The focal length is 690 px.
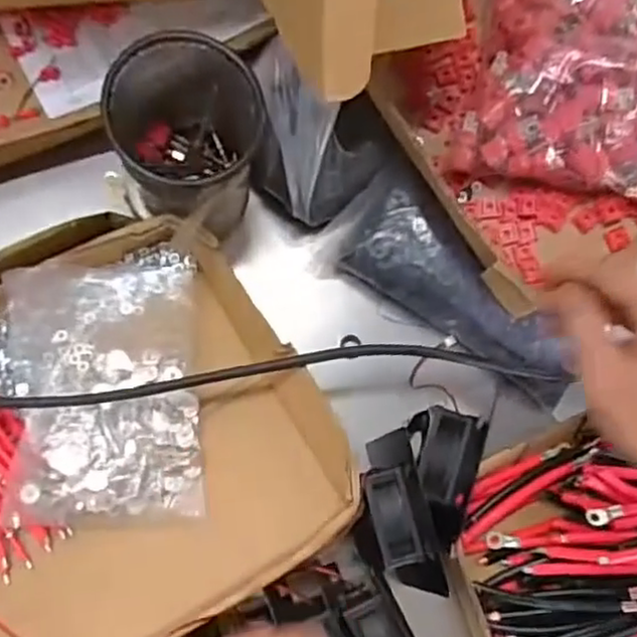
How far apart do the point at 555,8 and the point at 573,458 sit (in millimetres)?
274

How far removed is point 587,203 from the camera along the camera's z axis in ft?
1.585

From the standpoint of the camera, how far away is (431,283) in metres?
0.472

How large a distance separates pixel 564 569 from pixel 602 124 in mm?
273

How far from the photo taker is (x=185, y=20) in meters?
0.511

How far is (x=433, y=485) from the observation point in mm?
408

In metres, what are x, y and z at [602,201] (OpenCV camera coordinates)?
(0.184, -0.071, 0.478)

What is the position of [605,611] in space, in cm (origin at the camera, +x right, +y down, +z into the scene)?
(18.6, 19.1, 42.7)

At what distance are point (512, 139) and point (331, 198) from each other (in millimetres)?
118

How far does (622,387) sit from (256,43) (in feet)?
1.012

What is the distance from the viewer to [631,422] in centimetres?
33.0

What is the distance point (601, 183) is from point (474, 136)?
0.084 meters

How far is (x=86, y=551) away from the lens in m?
0.403

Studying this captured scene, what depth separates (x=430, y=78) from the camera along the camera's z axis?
0.497m

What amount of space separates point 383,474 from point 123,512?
16.2 centimetres

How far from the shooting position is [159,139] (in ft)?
1.544

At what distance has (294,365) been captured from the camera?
432mm

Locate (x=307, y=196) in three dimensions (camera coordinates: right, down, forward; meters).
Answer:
(-0.008, -0.074, 0.471)
